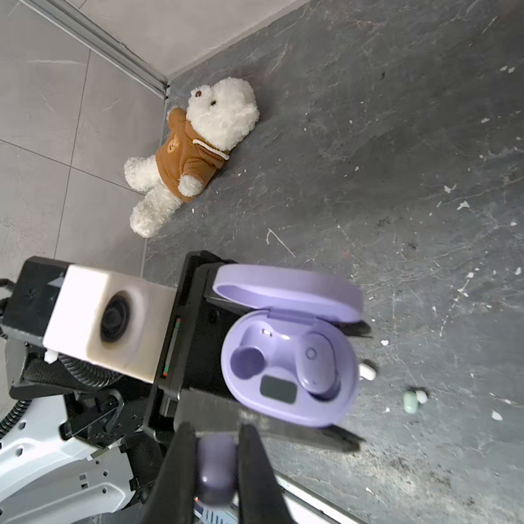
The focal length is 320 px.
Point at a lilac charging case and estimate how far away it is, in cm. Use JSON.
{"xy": [288, 357], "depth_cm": 13.2}
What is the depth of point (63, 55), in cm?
69.0
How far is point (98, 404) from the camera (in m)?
0.26
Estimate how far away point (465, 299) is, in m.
0.34
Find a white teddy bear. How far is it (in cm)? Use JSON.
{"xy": [172, 175], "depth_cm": 57.8}
